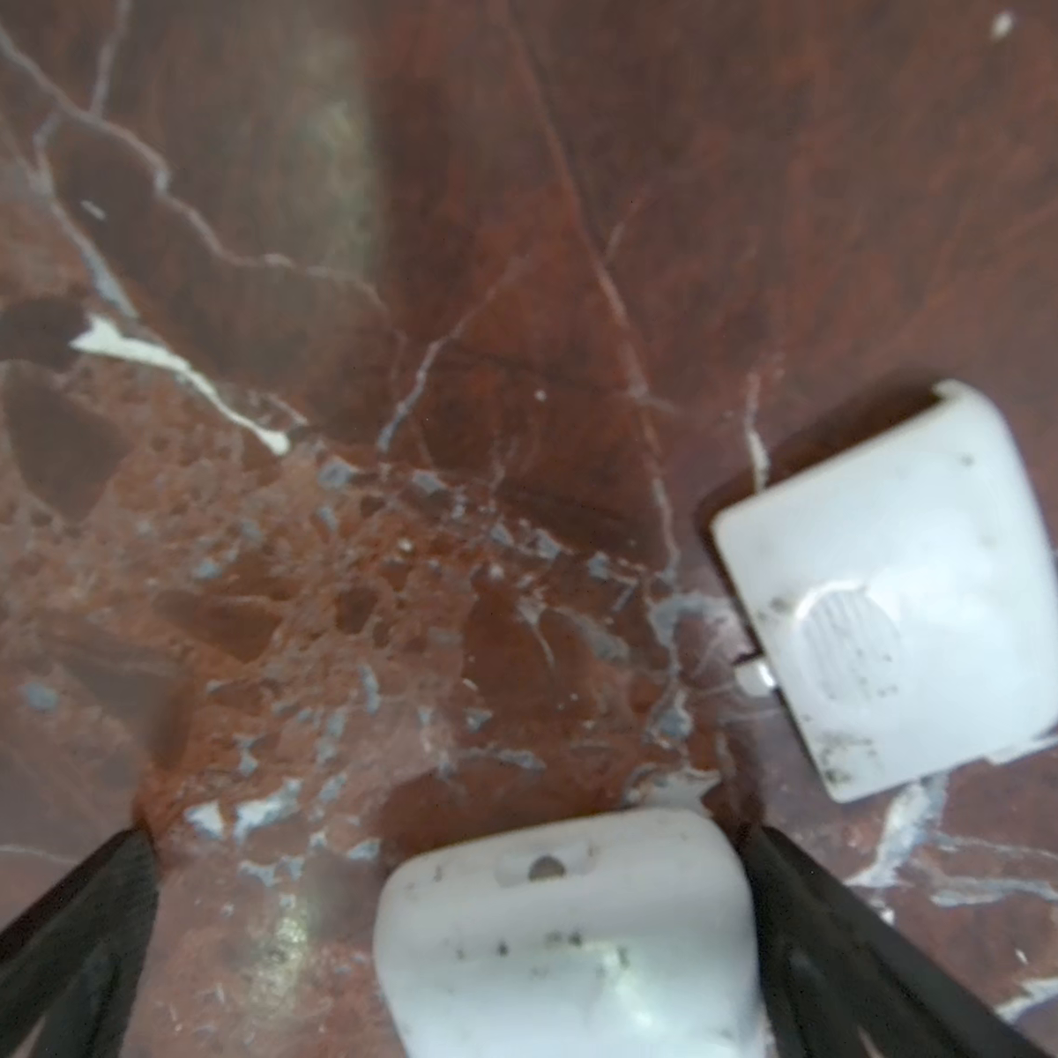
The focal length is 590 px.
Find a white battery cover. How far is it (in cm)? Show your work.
Location: (894, 587)
Endpoints: (828, 412), (948, 770)
Size in the image = √((948 - 828)² + (770 - 412)²) = 378 px
Physical size ≈ 5.3 cm
Depth = focal length · physical size / size in the image = 590 · 5.3 / 378 = 8.3 cm
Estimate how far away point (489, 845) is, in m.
0.091
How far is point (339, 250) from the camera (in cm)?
6.8
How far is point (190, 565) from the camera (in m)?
0.080
